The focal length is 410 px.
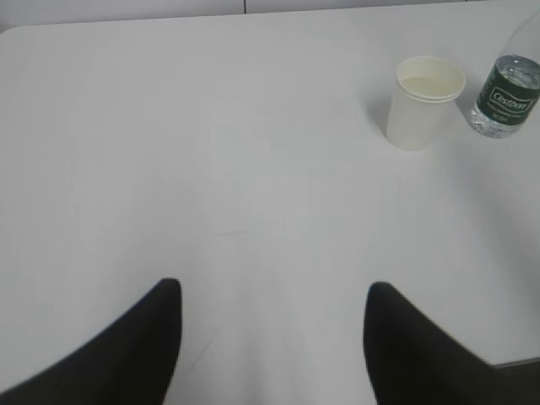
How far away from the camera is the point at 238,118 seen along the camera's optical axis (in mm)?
519

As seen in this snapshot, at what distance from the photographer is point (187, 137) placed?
0.50 m

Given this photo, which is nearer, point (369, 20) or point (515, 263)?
point (515, 263)

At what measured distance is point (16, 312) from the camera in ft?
1.17

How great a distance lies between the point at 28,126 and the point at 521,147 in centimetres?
58.8

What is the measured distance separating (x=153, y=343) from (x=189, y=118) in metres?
0.45

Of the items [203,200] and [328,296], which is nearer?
[328,296]

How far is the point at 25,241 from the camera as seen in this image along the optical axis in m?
0.40

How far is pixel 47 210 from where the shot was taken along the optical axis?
16.76 inches

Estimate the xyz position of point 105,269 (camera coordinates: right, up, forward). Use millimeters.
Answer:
(-151, -74, 383)

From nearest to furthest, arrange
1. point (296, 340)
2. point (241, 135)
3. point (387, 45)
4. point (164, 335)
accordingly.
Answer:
point (164, 335) < point (296, 340) < point (241, 135) < point (387, 45)

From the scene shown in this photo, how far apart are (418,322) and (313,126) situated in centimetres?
43.5

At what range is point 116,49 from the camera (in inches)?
24.16

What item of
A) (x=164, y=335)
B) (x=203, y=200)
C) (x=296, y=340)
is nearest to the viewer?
(x=164, y=335)

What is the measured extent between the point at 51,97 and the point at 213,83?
20.7 cm

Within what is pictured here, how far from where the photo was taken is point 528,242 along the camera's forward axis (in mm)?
407

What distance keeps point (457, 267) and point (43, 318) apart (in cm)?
36.9

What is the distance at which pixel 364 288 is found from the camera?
372mm

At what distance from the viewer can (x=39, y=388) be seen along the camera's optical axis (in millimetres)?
67

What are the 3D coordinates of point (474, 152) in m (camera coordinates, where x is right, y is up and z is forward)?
(0.238, 0.042, 0.486)

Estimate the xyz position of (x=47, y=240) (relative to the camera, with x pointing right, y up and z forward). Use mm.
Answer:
(-214, -50, 402)

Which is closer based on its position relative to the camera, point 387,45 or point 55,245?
point 55,245

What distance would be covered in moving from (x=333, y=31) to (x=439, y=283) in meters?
0.43
